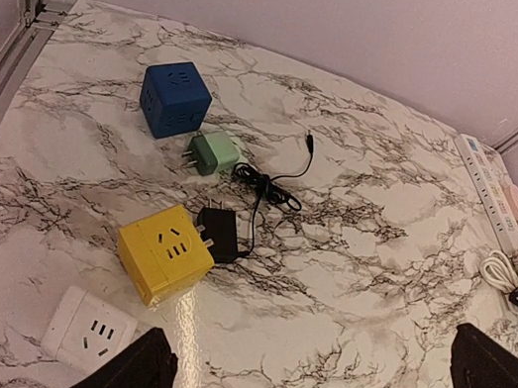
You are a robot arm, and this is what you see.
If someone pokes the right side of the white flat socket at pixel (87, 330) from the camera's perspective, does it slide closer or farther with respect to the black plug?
farther

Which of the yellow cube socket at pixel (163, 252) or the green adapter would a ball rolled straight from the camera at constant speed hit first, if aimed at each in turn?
the yellow cube socket

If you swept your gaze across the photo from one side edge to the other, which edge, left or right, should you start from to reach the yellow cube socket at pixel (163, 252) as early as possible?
left

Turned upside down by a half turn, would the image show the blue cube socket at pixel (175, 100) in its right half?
yes

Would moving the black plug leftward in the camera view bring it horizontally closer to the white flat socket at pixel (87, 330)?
yes

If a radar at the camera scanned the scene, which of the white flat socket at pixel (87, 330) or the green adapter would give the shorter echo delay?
the white flat socket

